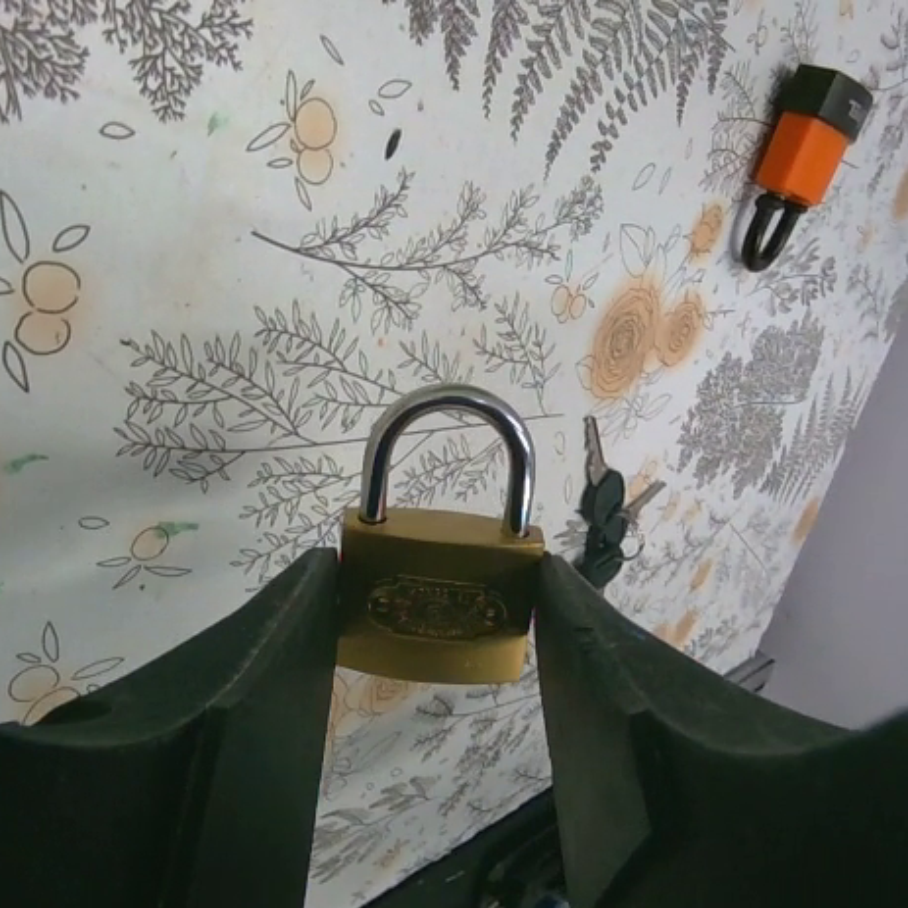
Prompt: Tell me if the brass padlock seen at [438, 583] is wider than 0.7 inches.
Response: yes

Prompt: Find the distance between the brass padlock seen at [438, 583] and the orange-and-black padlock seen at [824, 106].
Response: 24 centimetres

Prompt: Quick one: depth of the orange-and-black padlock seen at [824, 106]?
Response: 27 centimetres

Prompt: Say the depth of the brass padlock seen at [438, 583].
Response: 14 centimetres

